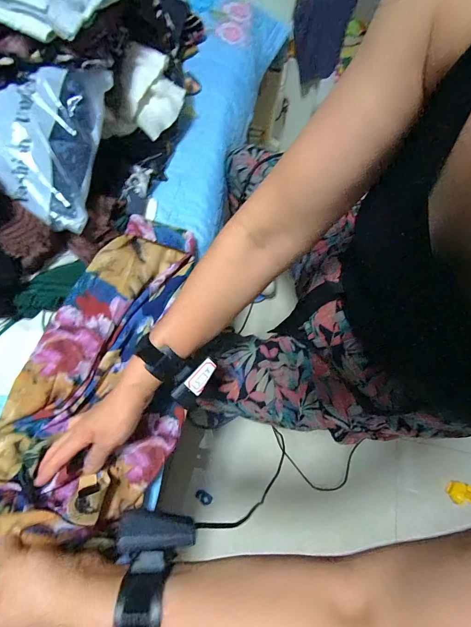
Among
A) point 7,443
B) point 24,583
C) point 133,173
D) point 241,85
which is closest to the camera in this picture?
point 24,583

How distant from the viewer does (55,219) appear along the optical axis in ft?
1.374

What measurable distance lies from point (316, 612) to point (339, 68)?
130.1 cm

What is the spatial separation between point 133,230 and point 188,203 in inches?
5.53

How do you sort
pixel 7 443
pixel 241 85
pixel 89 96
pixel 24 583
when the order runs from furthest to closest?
pixel 241 85 → pixel 89 96 → pixel 7 443 → pixel 24 583

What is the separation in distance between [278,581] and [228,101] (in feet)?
2.868

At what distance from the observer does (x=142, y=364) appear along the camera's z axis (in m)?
0.343

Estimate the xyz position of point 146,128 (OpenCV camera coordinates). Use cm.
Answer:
(-16.3, -33.5, 56.5)

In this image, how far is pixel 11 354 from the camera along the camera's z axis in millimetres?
432

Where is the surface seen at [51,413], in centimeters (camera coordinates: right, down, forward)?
(-25.2, 13.8, 40.8)

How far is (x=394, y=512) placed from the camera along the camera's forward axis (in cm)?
86.2

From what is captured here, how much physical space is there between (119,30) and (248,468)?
1.033 m

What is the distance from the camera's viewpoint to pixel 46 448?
1.250 ft

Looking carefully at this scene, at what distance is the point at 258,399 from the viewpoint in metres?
0.467

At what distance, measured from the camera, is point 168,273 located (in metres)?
0.492

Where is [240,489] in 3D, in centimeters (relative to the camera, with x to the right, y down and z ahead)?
(1.3, 50.1, 85.3)

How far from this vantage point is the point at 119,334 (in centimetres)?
45.7

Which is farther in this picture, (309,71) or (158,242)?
(309,71)

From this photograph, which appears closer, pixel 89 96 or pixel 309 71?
pixel 89 96

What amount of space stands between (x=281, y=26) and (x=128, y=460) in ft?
3.821

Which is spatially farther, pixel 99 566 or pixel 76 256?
pixel 76 256

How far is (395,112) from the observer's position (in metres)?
0.214

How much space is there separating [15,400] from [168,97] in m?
0.578
